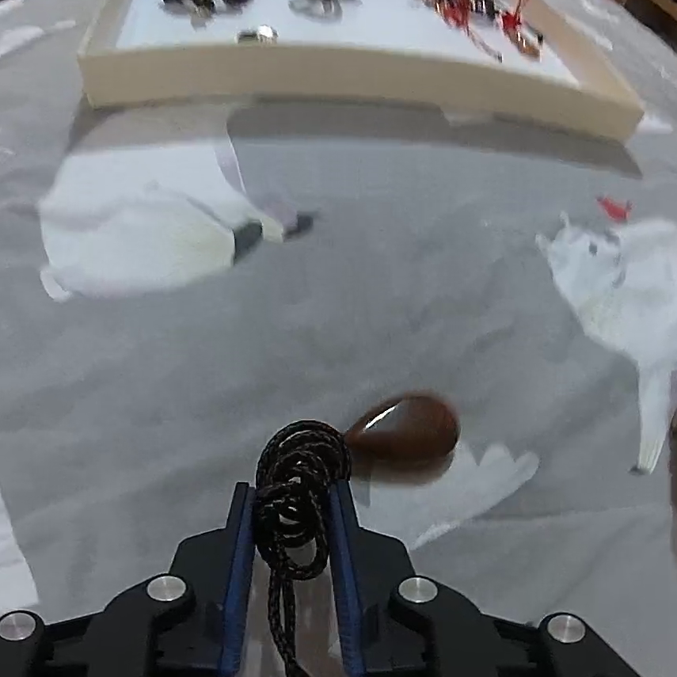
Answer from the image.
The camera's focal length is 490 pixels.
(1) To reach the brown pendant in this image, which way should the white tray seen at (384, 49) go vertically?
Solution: Down
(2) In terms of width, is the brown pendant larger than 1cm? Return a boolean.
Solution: True
